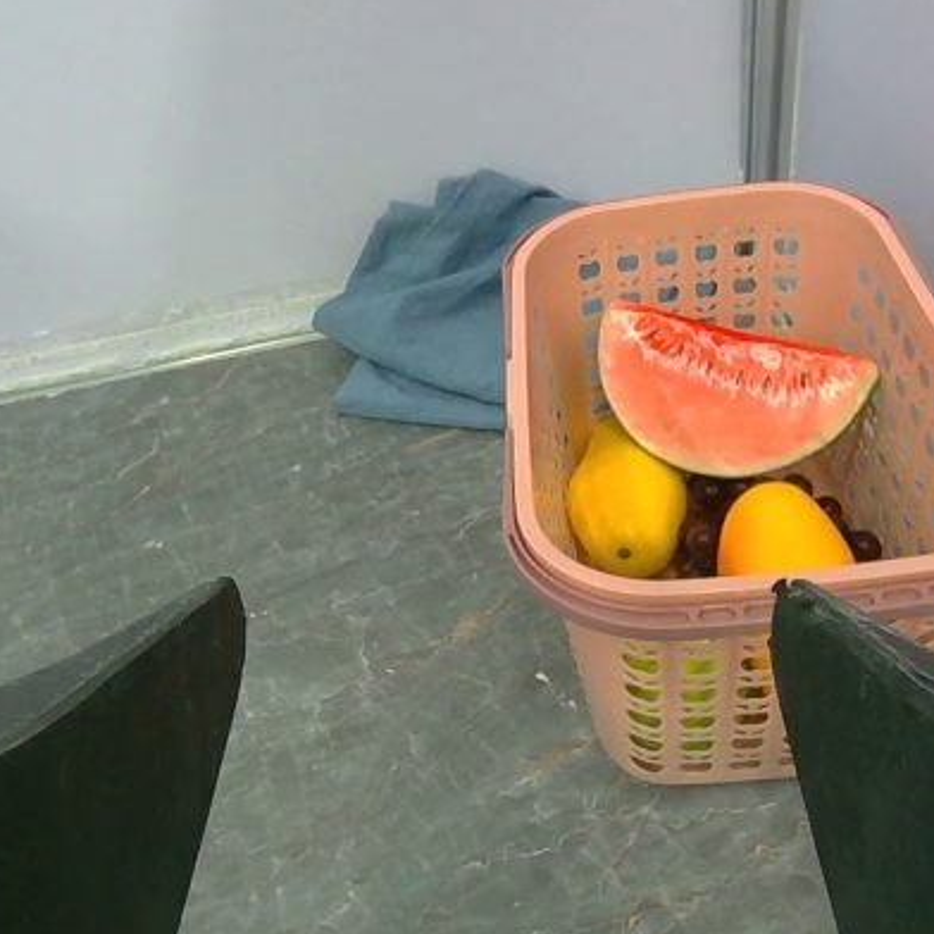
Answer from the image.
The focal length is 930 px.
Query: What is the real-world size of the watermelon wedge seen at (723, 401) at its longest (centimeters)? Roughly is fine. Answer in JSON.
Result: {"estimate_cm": 13}
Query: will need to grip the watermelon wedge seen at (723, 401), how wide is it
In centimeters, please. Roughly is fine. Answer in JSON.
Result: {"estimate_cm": 8}
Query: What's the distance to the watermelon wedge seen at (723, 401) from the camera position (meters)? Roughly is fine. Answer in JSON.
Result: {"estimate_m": 0.50}
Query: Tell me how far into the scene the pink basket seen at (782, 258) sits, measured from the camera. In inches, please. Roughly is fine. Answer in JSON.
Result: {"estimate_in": 20}
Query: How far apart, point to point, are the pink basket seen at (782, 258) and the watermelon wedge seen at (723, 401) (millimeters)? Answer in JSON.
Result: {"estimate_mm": 93}
